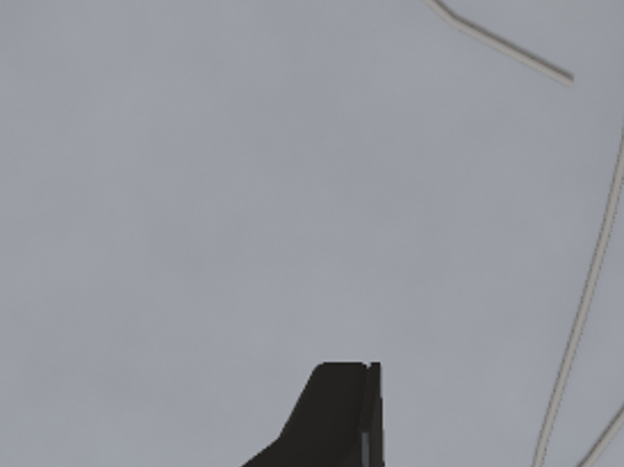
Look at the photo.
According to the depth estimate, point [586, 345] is 13.4 in from the camera.
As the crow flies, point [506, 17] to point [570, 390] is 5.0 in.
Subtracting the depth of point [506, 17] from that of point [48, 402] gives 2.2 in.
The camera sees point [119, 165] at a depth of 13.6 in.
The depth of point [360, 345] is 13.8 in.
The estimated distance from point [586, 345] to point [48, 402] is 7.3 in.
